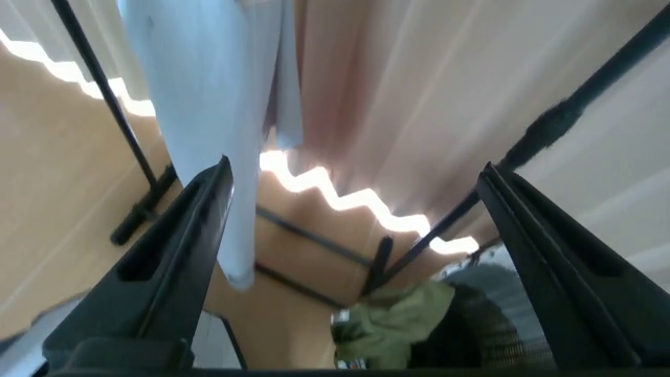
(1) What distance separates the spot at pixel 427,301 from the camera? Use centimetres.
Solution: Approximately 56.5 centimeters.
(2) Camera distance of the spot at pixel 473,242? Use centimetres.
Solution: Approximately 110.1 centimeters.
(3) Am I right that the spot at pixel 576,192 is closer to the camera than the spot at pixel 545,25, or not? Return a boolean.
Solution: False
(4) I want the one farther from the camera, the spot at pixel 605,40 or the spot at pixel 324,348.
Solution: The spot at pixel 324,348.
